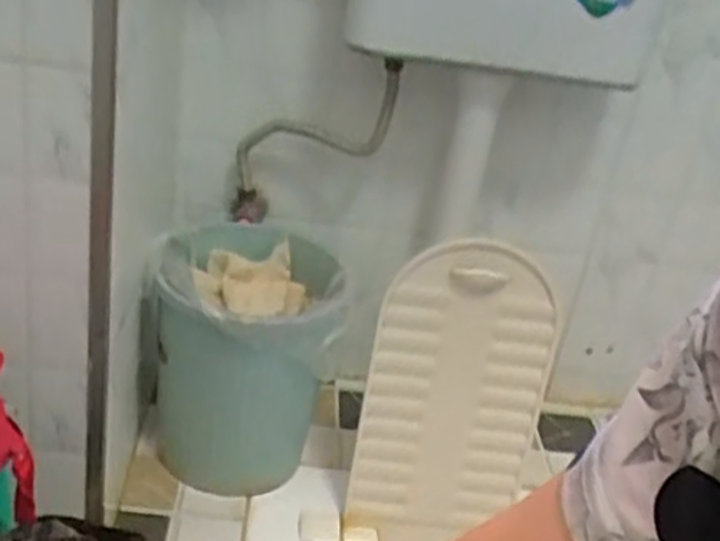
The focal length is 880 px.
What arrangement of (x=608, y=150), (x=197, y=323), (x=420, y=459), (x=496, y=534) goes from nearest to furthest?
1. (x=496, y=534)
2. (x=197, y=323)
3. (x=420, y=459)
4. (x=608, y=150)

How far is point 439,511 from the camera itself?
1.099 metres

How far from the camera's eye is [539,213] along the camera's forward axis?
1.236 m

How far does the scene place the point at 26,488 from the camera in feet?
2.489

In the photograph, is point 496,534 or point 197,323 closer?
point 496,534

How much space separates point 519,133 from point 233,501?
59.3 cm

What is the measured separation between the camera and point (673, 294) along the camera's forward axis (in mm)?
1325

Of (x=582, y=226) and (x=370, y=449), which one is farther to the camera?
(x=582, y=226)

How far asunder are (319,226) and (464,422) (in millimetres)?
366

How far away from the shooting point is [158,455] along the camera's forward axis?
44.78 inches

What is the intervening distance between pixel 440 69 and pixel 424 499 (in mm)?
531

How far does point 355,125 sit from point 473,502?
0.500 meters

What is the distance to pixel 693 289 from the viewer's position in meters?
1.310

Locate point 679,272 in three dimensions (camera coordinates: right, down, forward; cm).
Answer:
(46.5, 0.3, 130.7)

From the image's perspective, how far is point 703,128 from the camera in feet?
3.988

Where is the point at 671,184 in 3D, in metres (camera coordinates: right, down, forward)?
(0.432, -0.119, 1.243)

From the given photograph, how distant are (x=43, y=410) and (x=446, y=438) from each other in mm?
469

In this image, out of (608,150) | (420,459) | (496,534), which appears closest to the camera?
(496,534)

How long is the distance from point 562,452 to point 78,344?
754 mm

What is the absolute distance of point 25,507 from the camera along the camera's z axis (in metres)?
0.779

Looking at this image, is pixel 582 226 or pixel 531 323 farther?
pixel 582 226

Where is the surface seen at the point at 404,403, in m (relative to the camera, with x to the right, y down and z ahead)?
(0.053, 0.158, 1.051)

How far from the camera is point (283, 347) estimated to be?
3.378ft
